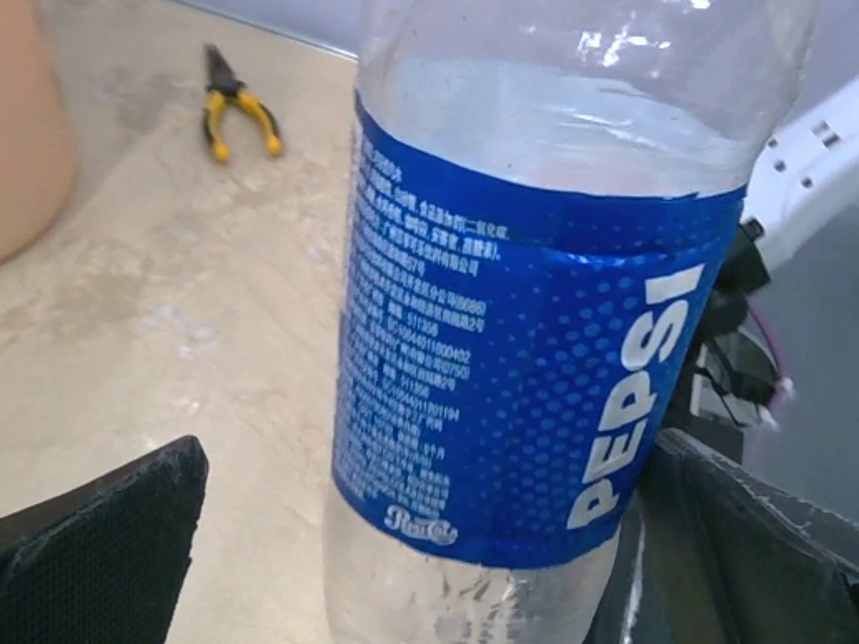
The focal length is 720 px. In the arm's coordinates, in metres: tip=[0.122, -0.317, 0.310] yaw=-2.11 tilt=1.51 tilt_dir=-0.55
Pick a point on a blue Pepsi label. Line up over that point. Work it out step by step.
Blue Pepsi label: pixel (536, 340)
Where the gripper would land: (433, 442)
Offset right in the picture ~ 0.010 m
Offset up in the picture ~ -0.013 m (measured in the arm's xy plane; from this camera angle, the point appears above the landing spot)
Picture right, in the arm's axes = (cos(yaw), sin(yaw)) = (cos(-2.11), sin(-2.11)) = (-0.513, -0.858)
Picture up, in the arm's axes = (-sin(yaw), cos(yaw)) = (0.858, -0.513)
Move = offset right * picture right + offset up * picture up = 0.010 * (-0.513, -0.858) + (-0.013) * (0.858, -0.513) = (-0.016, -0.002) m
New position = tip + move = (0.122, -0.317) + (-0.016, -0.002) = (0.106, -0.319) m
Distance to move = sqrt((-0.016)**2 + (-0.002)**2) = 0.016 m
Lined up before moving (within 0.02 m)? 0.016 < 0.02, so yes
